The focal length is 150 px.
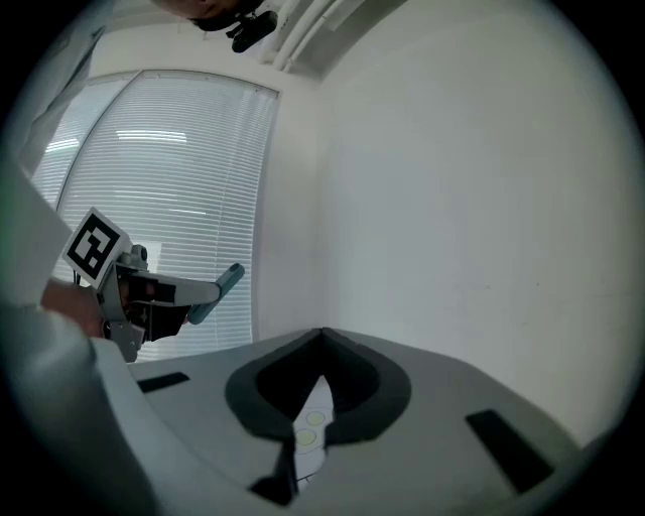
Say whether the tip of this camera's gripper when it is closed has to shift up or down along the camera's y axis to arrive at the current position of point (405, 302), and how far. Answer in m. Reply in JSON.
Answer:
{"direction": "down", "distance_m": 0.066}

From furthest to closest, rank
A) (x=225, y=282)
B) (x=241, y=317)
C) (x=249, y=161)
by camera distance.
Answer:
(x=249, y=161) → (x=241, y=317) → (x=225, y=282)

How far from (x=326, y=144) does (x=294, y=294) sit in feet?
2.593

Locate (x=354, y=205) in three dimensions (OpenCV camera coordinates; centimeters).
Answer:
(11.1, -18.4, 52.7)

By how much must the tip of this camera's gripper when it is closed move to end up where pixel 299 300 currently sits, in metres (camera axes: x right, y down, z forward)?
(-0.102, 0.153, 0.576)

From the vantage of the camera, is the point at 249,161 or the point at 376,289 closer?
the point at 376,289

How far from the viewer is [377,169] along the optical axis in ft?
1.438

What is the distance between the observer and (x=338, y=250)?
1.953 ft

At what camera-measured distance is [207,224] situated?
525 mm

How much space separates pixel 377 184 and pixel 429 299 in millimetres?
362

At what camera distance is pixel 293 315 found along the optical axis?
2.162 ft

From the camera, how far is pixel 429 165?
0.299m

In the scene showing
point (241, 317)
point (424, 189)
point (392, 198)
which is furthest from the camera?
point (241, 317)

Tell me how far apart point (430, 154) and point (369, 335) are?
1.768 feet

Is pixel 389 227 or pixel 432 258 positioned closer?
pixel 432 258

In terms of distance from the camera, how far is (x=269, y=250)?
25.18 inches

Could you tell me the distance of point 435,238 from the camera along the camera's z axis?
0.297m

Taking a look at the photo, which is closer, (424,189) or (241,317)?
(424,189)

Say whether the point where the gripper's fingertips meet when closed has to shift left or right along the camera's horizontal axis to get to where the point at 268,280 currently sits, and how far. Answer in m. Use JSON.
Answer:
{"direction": "left", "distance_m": 0.227}

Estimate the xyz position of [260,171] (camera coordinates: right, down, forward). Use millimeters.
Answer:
(-302, -405, 645)

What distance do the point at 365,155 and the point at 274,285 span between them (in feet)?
2.062

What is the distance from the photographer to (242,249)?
0.591m

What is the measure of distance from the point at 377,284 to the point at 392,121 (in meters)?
0.531

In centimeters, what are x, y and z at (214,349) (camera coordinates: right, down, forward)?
(-44.5, 38.0, 48.5)

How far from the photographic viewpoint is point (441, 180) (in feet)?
0.911

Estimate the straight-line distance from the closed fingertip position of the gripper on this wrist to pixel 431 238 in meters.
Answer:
0.337

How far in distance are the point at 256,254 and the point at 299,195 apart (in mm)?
364
